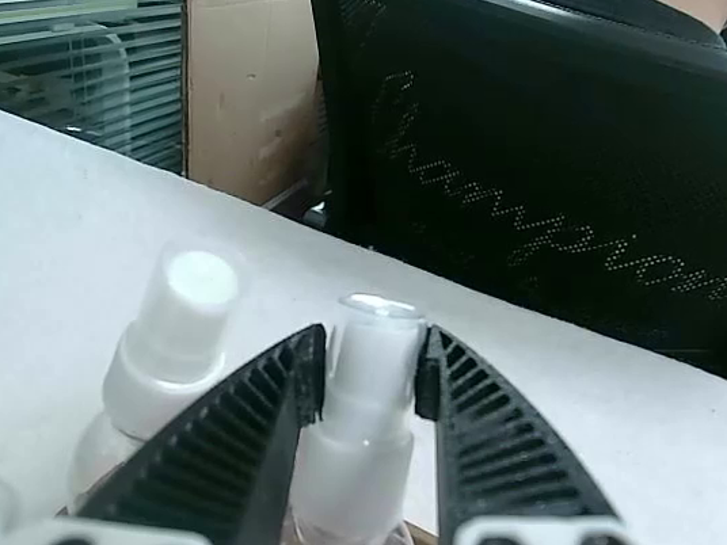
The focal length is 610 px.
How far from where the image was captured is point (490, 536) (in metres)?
0.077

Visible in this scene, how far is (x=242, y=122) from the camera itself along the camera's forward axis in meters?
1.079

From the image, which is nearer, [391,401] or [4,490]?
[391,401]

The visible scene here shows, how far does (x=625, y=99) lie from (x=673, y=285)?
154mm

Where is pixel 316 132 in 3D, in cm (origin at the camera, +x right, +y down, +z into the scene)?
(-10.2, -30.7, 134.0)

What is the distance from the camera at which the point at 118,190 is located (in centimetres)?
41.5

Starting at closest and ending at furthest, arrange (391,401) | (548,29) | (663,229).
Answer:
(391,401)
(548,29)
(663,229)

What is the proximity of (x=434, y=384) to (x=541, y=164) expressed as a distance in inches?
12.70

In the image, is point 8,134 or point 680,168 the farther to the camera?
point 8,134

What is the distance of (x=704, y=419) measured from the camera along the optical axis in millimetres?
319

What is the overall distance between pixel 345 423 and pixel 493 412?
0.143 feet

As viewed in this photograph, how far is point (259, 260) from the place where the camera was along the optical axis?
0.373 meters

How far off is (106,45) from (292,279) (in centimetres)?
71.0

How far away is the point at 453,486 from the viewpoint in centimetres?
8.9

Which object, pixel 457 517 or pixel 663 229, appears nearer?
pixel 457 517

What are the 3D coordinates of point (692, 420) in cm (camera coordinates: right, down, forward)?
(17.1, 7.7, 31.7)

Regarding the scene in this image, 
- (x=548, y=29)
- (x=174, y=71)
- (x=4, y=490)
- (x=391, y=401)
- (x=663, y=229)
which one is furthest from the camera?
(x=174, y=71)

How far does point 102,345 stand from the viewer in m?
0.294

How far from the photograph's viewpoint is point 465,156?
45.4 cm

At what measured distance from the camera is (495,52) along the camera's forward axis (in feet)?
1.237

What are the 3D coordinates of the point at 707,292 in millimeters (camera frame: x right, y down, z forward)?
(243, 14, 431)

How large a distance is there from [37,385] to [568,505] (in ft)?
0.822

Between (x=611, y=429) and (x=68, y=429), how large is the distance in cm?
24.9
